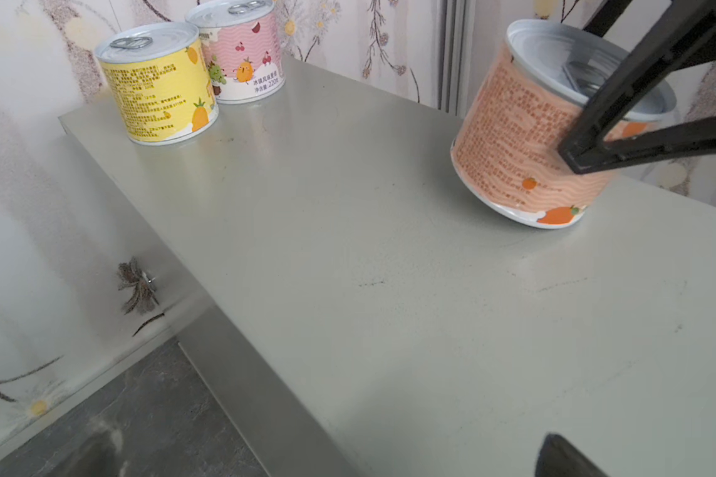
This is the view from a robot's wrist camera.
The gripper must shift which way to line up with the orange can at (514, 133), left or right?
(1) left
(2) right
(2) right
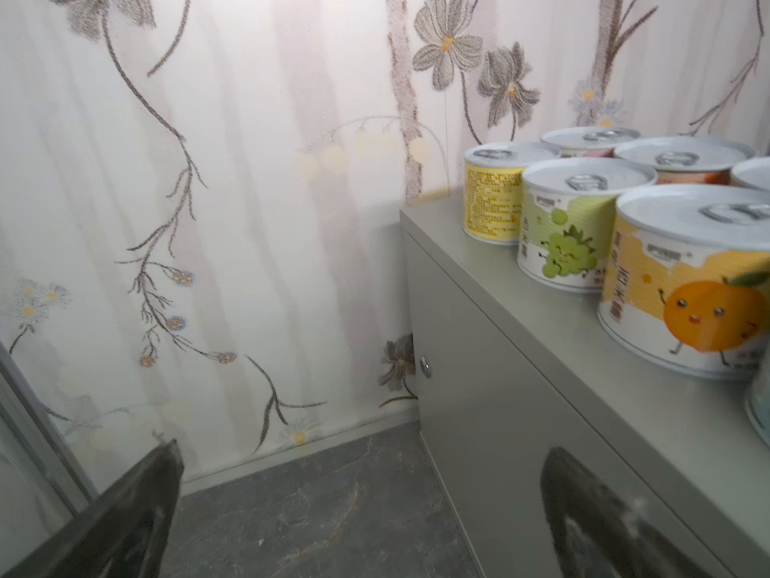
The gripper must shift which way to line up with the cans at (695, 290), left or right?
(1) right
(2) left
(1) right
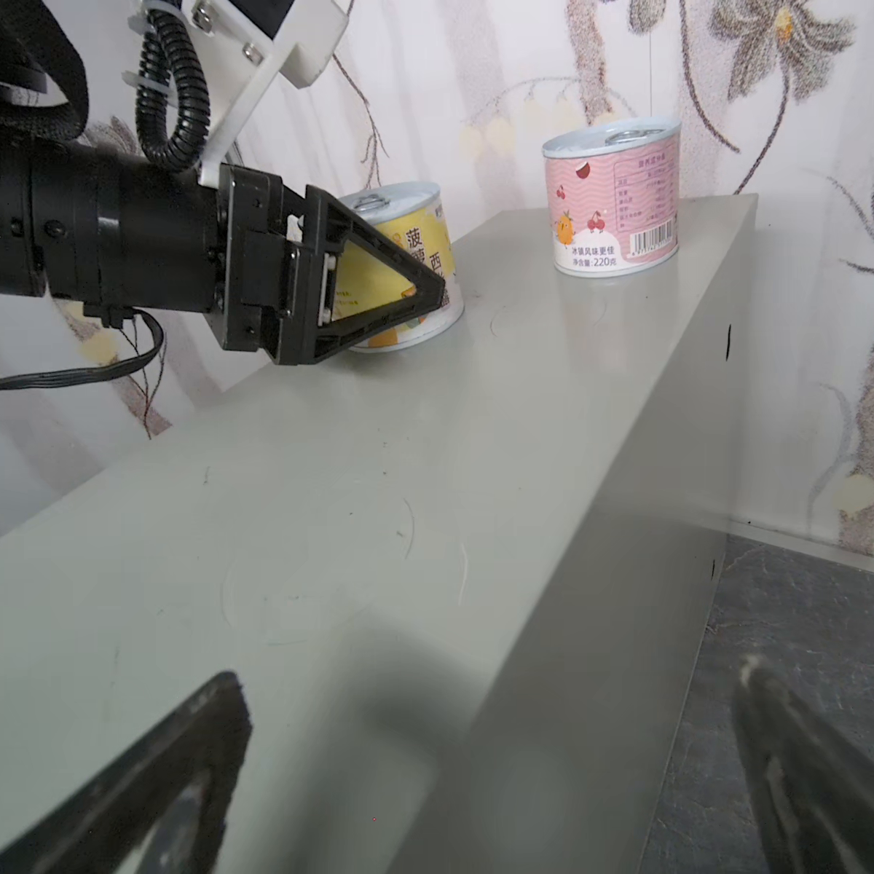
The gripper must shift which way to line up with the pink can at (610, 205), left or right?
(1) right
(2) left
(1) right
